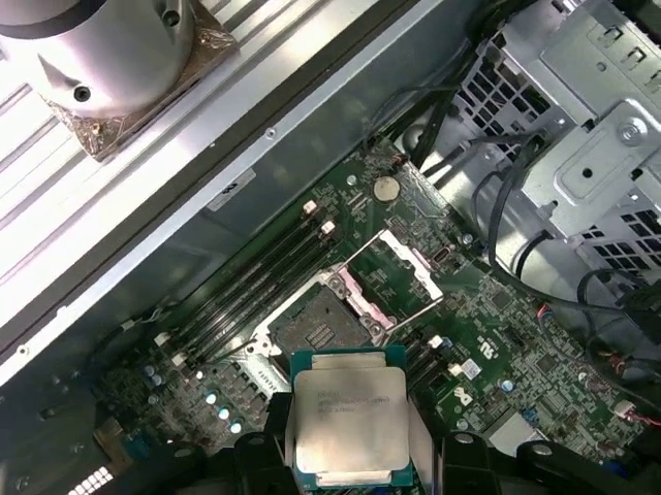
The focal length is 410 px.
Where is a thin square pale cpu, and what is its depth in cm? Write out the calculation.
Location: (352, 413)
Endpoints: (350, 369), (353, 471)
Size in pixels = √((353 − 350)² + (471 − 369)²) = 102 px
Actual size ≈ 3.7 cm
Depth = focal length × actual size ÷ size in pixels = 410 × 3.7 ÷ 102 = 14.9 cm
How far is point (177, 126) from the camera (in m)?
0.354
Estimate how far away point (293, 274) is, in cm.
31.3
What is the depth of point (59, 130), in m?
0.357
